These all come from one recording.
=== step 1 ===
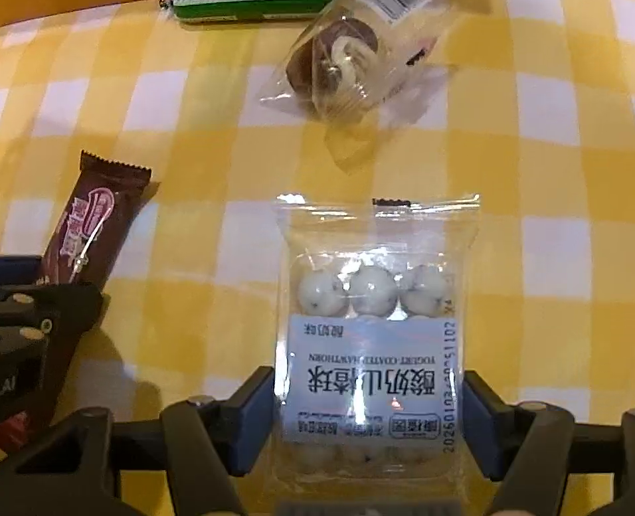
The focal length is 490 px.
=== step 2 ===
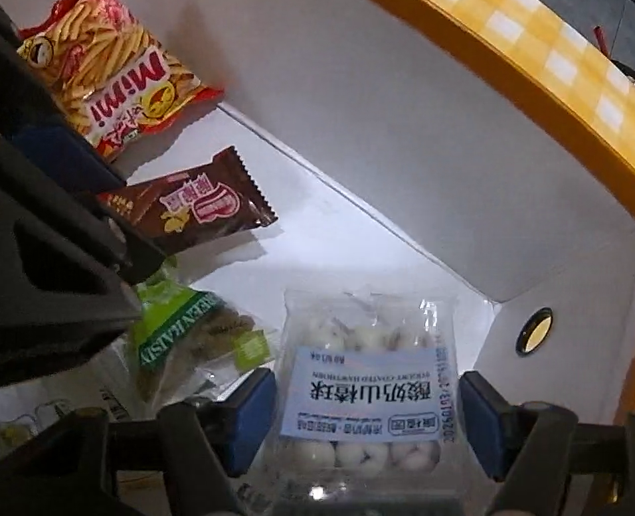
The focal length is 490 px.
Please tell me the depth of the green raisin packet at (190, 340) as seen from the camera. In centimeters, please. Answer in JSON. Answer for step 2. {"result_cm": 16.6}
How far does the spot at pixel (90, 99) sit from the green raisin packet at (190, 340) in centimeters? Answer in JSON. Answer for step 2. {"result_cm": 10.9}
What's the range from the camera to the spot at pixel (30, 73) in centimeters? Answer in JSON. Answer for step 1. {"result_cm": 22.5}
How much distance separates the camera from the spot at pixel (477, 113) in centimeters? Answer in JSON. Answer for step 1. {"result_cm": 18.5}
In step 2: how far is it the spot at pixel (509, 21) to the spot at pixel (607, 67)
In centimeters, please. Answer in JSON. {"result_cm": 11.3}
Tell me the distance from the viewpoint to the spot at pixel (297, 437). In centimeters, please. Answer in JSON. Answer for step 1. {"result_cm": 13.3}
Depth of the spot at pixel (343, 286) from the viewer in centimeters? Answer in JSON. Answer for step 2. {"result_cm": 22.3}
